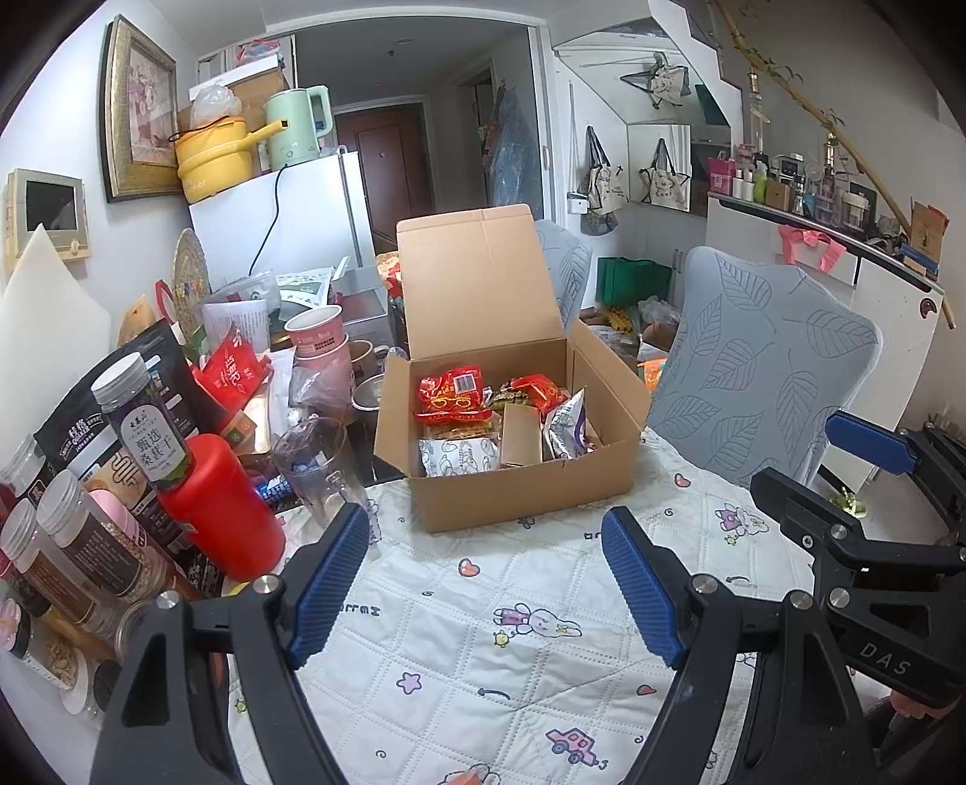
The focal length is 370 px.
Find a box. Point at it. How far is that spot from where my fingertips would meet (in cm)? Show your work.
Where the fingertips would meet: at (481, 504), depth ~ 13.1 cm
Box: at (481, 304), depth ~ 53.3 cm
Ahead = object depth - fingertip depth = 53.3 - 13.1 = 40.2 cm
Right of the fingertips ~ 0.0 cm
Down from the fingertips ~ -18.9 cm
Total distance = sqrt(ahead**2 + right**2 + down**2) = sqrt(40.2**2 + 0.0**2 + (-18.9)**2) = 44.4 cm
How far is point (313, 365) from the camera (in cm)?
47.0
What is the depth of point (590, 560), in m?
0.33
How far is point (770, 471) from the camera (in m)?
0.11
